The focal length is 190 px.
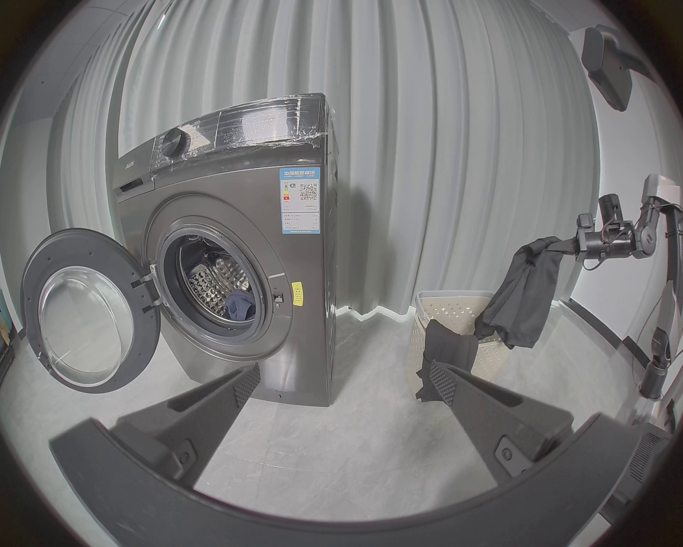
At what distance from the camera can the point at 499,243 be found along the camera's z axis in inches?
34.21

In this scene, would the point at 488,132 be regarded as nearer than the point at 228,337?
No

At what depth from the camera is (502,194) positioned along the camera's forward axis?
0.778 m

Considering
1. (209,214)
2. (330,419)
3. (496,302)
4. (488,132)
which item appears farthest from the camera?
(488,132)

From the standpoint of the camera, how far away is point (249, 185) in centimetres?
27.5

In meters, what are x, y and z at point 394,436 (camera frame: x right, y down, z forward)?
(0.170, 0.532, 0.463)

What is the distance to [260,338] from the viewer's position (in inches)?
16.94

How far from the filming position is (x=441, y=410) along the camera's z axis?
1.730 feet

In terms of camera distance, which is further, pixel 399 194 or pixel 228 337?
pixel 399 194

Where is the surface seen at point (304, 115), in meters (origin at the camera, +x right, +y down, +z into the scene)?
(-0.057, -0.243, 0.226)

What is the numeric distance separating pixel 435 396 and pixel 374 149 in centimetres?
94.7

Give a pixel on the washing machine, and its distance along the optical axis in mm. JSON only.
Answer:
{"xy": [234, 234], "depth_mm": 324}

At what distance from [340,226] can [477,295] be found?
2.234 ft

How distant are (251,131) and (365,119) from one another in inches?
26.56

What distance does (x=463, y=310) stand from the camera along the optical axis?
2.184 feet

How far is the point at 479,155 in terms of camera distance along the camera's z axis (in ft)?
2.306

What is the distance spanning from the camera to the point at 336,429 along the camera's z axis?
49.4 cm

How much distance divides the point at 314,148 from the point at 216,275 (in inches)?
26.45
